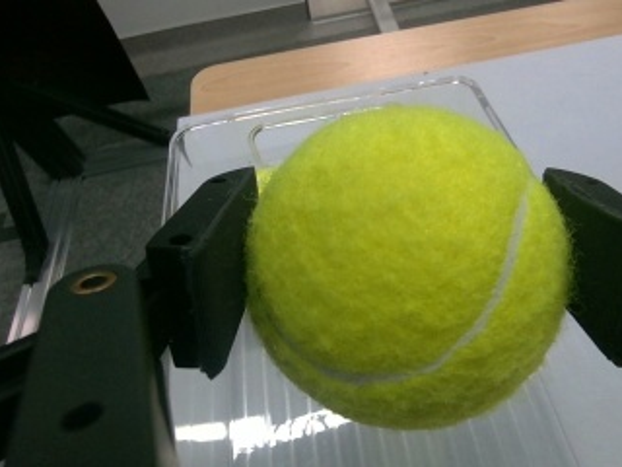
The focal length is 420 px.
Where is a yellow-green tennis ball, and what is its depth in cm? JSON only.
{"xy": [409, 238], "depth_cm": 7.5}
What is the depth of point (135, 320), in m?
0.064
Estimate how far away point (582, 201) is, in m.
0.092
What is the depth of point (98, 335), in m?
0.061
